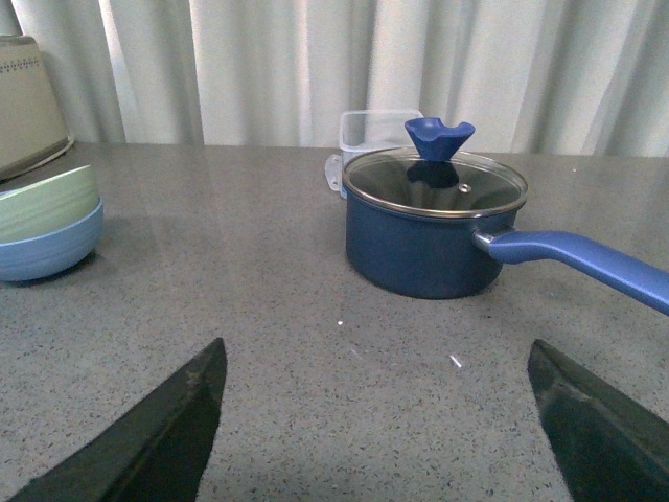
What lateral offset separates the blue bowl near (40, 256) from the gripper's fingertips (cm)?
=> Left: 26.9 centimetres.
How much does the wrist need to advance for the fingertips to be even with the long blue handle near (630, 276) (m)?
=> Approximately 0.127 metres.
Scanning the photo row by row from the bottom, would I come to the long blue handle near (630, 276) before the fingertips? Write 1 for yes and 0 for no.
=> 0.
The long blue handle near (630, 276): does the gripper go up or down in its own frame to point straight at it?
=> Down.
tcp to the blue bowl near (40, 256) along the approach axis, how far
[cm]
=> Approximately 23.9 centimetres.
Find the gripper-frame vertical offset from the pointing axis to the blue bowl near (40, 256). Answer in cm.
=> Down: 11.3 centimetres.
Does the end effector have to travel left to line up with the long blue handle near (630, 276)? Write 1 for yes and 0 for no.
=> 0
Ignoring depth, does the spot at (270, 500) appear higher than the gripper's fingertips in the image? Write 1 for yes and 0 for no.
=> 0.
